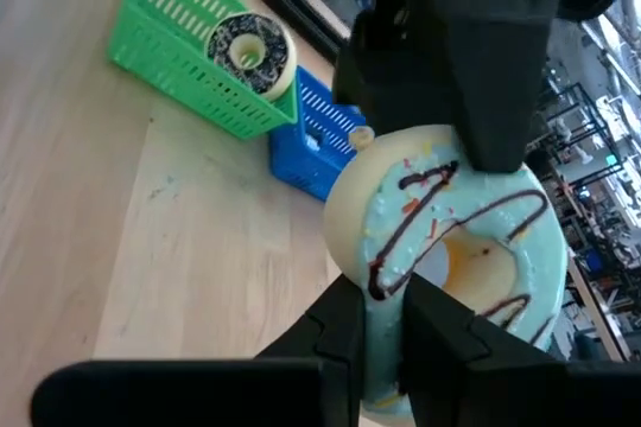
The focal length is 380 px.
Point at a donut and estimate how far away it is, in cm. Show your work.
Position in the image: (251, 45)
Endpoints: (218, 23), (294, 77)
Span in the image = √((294 - 218)² + (77 - 23)²) = 93 px
True span ≈ 7.6 cm
Depth = focal length × true span / span in the image = 380 × 7.6 / 93 = 31.1 cm
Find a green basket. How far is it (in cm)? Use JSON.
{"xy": [227, 106], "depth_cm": 31.1}
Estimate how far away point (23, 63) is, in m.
0.227
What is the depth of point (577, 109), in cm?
464.0
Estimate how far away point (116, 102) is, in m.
0.267
